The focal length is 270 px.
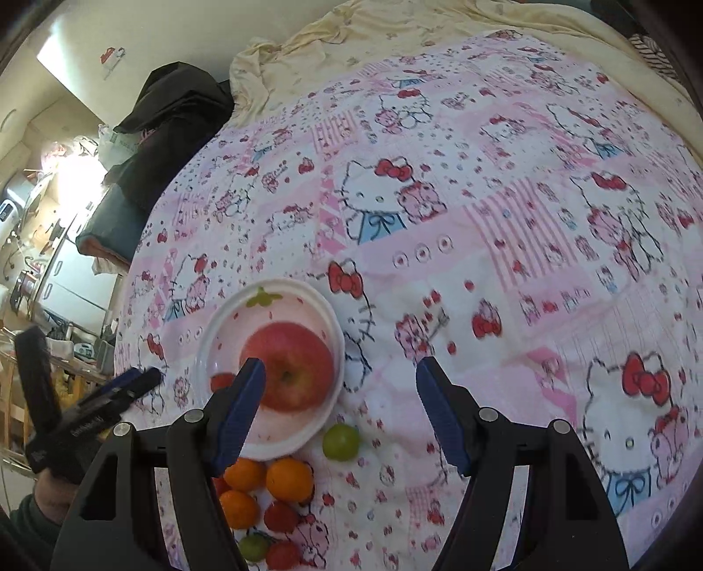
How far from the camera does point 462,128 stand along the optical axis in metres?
0.287

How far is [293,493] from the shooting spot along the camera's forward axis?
7.10 inches

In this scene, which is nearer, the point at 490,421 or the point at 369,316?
the point at 490,421

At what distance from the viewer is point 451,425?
70 millimetres

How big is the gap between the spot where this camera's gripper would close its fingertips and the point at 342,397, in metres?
0.112

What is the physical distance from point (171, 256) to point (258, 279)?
24.9 centimetres

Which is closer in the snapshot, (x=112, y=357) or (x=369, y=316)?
(x=369, y=316)

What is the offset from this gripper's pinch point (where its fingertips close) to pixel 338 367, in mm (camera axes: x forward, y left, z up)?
(104, 3, -30)

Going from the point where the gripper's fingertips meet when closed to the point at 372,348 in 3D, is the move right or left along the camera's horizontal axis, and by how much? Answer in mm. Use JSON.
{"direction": "right", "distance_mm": 27}

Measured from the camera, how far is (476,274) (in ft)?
0.682

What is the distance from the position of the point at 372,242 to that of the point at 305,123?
1.228 feet

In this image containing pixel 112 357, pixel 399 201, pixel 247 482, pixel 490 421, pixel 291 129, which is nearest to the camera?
pixel 490 421

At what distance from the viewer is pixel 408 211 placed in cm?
26.8

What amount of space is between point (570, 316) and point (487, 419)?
162mm

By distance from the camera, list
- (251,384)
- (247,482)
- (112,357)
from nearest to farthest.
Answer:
(251,384) < (247,482) < (112,357)

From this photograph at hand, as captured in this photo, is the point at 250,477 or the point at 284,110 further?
the point at 284,110

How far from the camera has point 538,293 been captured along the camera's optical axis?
0.175 metres

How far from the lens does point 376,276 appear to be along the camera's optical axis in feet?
0.832

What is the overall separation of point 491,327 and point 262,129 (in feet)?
2.287

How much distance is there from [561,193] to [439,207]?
13.6cm

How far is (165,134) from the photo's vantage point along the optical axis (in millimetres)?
701

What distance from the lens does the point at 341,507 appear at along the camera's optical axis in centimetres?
17.9

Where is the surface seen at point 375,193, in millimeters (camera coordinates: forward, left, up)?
(297, -40, 113)

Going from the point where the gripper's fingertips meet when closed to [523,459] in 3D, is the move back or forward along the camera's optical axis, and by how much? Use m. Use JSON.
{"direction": "back", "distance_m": 0.076}

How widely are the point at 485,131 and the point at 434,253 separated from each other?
201 millimetres

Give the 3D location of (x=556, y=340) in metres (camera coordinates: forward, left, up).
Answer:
(0.154, -0.163, -0.036)

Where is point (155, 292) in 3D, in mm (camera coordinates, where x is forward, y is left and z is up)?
(399, 326, -1)
